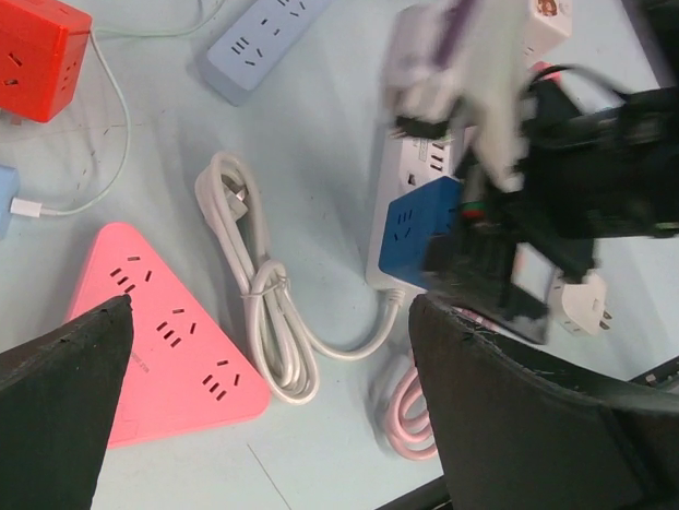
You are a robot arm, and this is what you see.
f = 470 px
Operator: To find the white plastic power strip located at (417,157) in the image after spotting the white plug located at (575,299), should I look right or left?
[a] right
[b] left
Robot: b
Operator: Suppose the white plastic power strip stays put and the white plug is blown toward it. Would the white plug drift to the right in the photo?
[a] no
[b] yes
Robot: a
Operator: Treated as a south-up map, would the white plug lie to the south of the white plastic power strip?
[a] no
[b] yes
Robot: a
